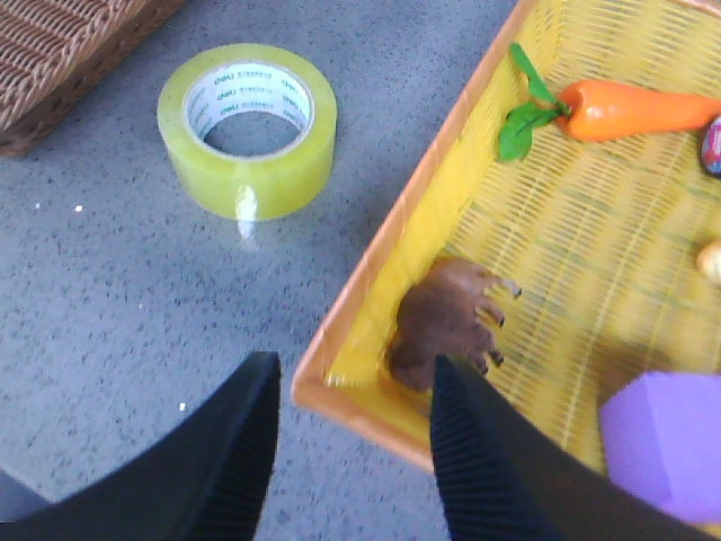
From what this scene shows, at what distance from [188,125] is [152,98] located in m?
0.083

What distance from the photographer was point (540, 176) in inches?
15.19

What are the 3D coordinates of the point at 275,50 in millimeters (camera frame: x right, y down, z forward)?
(-54, -137, 370)

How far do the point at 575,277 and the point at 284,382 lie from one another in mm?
193

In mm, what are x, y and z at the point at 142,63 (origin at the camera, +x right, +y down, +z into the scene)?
(-159, -143, 414)

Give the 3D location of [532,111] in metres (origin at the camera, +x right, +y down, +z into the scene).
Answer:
(0.118, -0.098, 0.374)

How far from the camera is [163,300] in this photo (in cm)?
33.5

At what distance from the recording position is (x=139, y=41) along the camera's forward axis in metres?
0.410

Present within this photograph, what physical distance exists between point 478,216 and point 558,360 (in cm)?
10.3

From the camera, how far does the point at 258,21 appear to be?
434 millimetres

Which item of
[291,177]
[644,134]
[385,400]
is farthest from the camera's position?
[644,134]

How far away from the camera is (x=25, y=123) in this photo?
353 millimetres

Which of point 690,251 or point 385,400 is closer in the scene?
point 385,400

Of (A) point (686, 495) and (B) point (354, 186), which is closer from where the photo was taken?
(A) point (686, 495)

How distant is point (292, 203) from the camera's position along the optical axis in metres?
0.359

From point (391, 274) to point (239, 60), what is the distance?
7.27 inches

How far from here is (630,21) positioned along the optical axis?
1.356ft

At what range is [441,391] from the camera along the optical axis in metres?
0.106

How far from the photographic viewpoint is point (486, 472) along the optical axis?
80mm

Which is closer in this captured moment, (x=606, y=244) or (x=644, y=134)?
(x=606, y=244)

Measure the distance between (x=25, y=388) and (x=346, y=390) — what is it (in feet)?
0.616

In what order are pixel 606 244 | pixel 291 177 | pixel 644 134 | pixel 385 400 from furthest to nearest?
1. pixel 644 134
2. pixel 606 244
3. pixel 291 177
4. pixel 385 400

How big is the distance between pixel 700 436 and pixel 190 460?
260 mm
